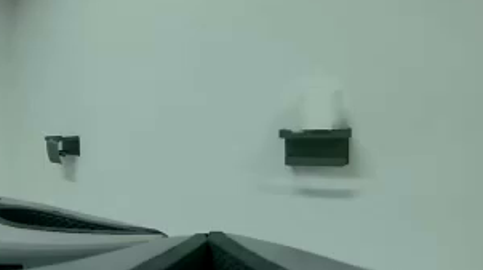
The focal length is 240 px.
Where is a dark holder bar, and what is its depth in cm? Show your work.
Location: (307, 147)
Edge pixels: (285, 146), (347, 146)
Apparent size = 347 - 285 = 62 px
Physical size: about 16.5 cm
Depth = focal length * physical size / apparent size = 240 * 16.5 / 62 = 63.9 cm
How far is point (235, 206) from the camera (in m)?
0.72
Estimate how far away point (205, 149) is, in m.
0.77
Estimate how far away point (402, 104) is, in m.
0.51
